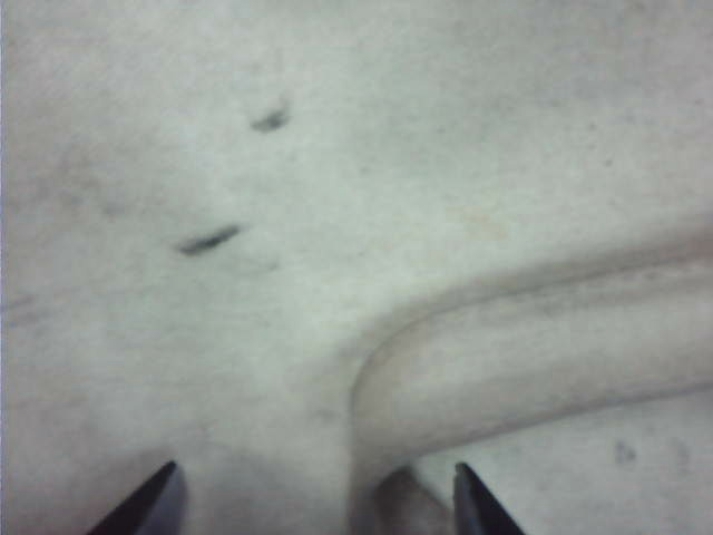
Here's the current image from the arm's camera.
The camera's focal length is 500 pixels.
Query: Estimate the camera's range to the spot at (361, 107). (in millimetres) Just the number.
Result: 104
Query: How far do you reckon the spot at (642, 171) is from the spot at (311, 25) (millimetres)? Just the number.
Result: 75
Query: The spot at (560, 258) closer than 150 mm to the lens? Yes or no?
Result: Yes
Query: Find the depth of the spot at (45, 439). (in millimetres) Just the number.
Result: 112
